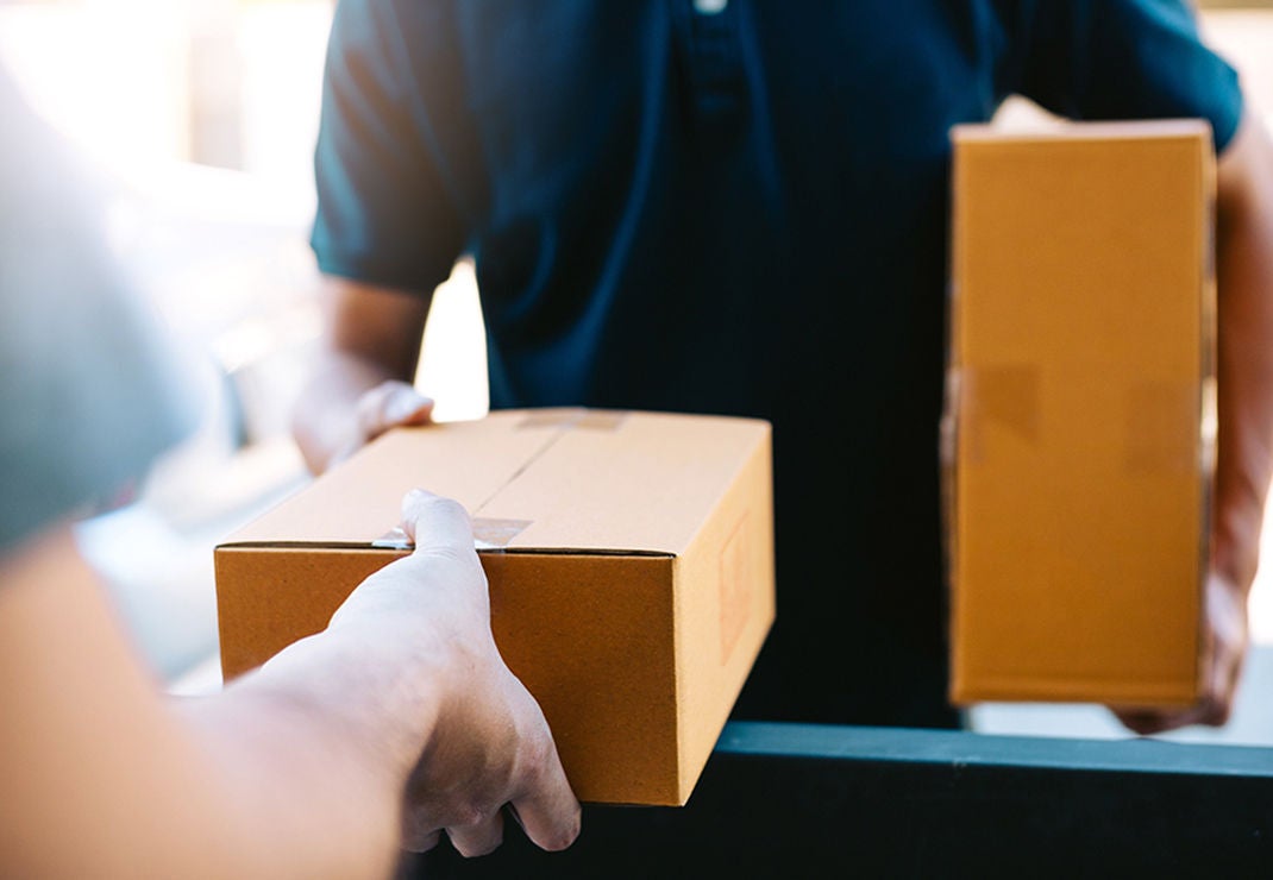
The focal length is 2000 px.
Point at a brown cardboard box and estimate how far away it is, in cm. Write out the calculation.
Location: (1083, 410)
Edges: (1072, 696), (1087, 126)
Apparent size = √((1087 - 1072)² + (696 - 126)²) = 570 px
Actual size ≈ 35.0 cm
Depth = focal length × actual size / apparent size = 2000 × 35.0 / 570 = 122.8 cm
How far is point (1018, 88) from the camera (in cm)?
142.3
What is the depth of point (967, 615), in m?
1.234
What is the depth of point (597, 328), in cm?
139.9
